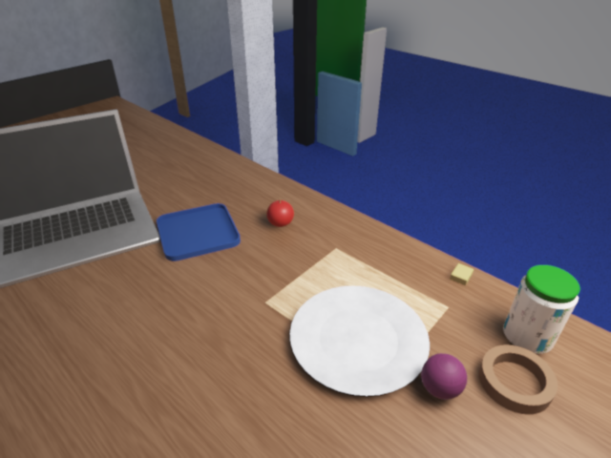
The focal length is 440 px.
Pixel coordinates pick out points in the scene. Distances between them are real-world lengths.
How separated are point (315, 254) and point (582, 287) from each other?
5.806 feet

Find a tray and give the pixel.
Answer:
[197, 232]

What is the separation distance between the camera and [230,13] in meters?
1.772

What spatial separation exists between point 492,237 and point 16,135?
87.65 inches

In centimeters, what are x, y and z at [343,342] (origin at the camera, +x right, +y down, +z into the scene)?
(6.3, 18.9, 73.7)

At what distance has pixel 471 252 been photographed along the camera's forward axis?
2316 millimetres

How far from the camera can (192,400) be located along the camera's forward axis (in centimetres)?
65.6

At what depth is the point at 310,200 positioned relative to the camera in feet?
3.602

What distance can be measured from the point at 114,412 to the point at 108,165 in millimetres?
616

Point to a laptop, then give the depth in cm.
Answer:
(68,197), 103.6 cm

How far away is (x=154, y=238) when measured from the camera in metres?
0.953

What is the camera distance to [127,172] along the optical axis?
3.532 ft

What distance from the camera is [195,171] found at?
1217 millimetres

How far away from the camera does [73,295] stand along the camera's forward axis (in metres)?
0.830

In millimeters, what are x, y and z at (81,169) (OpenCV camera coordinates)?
(-521, -139, 1025)

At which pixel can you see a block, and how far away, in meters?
(461, 274), 0.858 meters

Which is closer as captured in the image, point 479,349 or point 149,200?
point 479,349

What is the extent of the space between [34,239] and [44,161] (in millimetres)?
178

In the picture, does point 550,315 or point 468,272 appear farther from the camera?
point 468,272

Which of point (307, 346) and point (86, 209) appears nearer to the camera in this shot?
point (307, 346)

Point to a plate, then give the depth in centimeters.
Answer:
(359, 340), 74.0 centimeters
